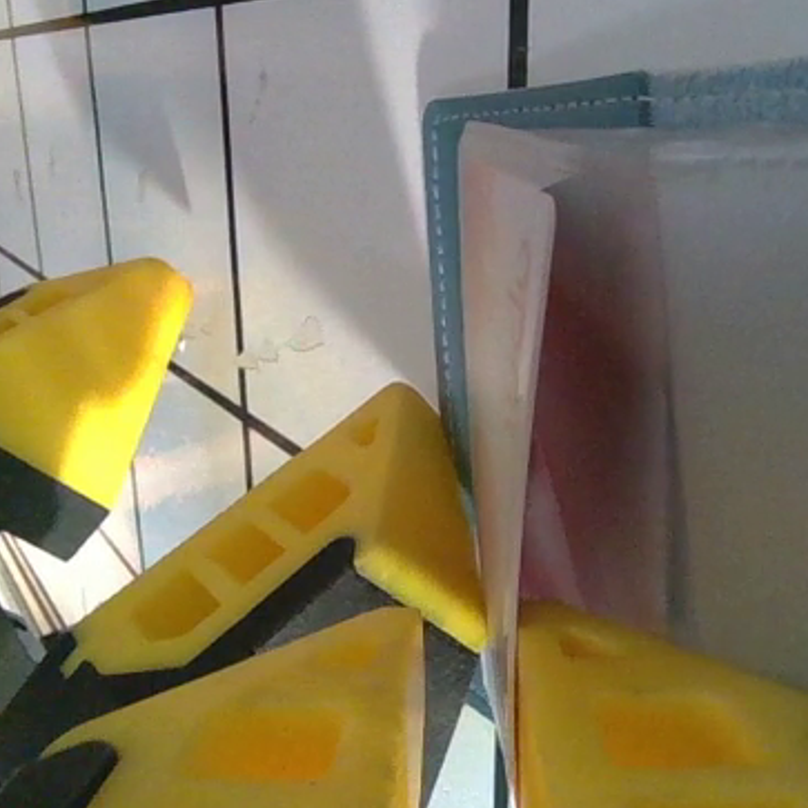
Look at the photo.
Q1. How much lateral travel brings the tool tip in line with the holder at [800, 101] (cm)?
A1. right: 3.4 cm

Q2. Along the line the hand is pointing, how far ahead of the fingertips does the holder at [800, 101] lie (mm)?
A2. ~21 mm

